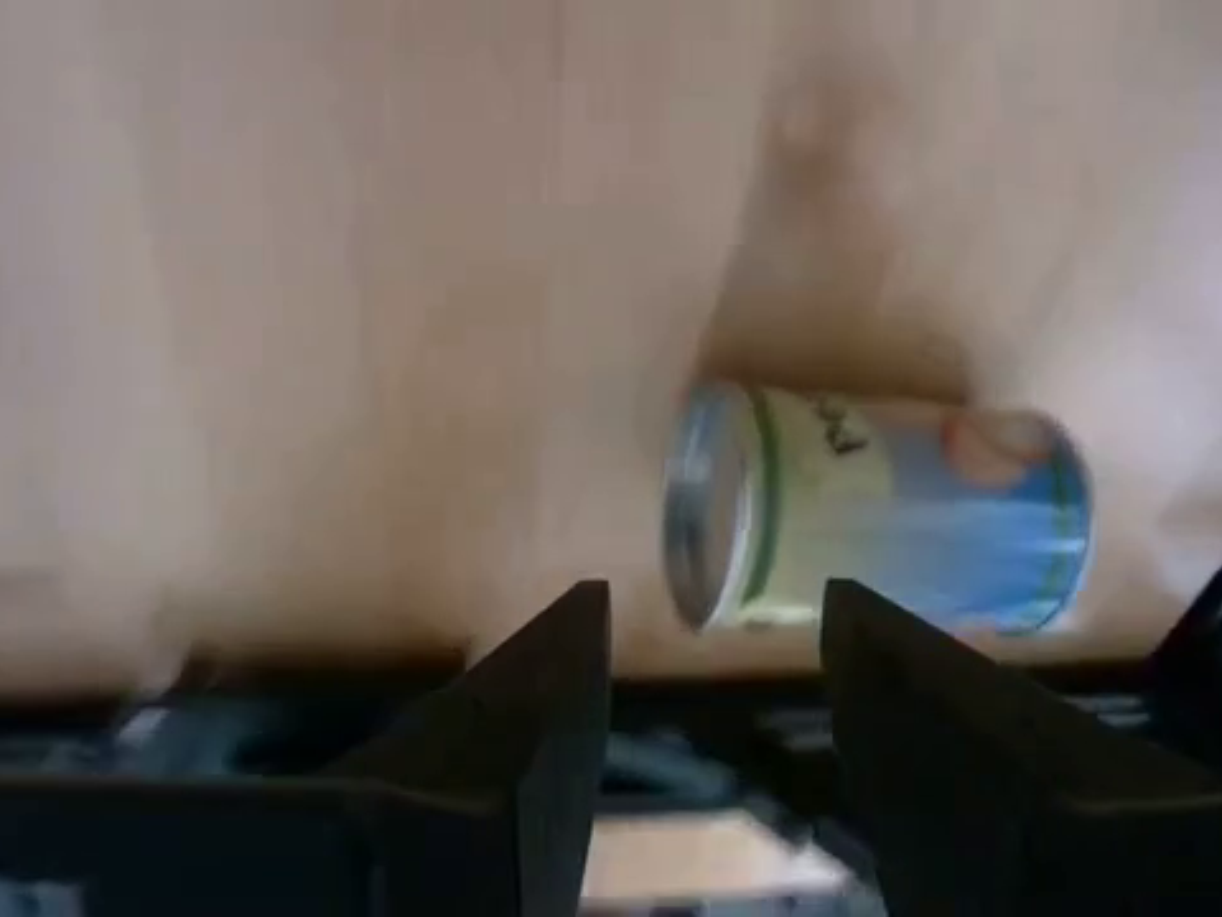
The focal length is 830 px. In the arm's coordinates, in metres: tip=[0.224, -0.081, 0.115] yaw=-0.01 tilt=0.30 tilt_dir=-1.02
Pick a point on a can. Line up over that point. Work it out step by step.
Can: pixel (920, 497)
Spot straight below the gripper: (596, 267)
Error right in the picture ≈ 0.073 m
Error up in the picture ≈ -0.044 m
Picture right, in the arm's axes = (cos(yaw), sin(yaw)) = (cos(-0.01), sin(-0.01)) = (1.000, -0.010)
Picture up, in the arm's axes = (-sin(yaw), cos(yaw)) = (0.010, 1.000)
Move = error right × picture right + error up × picture up = 0.073 × (1.000, -0.010) + (-0.044) × (0.010, 1.000) = (0.073, -0.045) m
Target = tip + move = (0.224, -0.081) + (0.073, -0.045) = (0.297, -0.126) m
Length of the move = √(0.073² + (-0.045)²) = 0.086 m
Lined up before the move (within 0.02 m)? 0.086 ≥ 0.02, so no
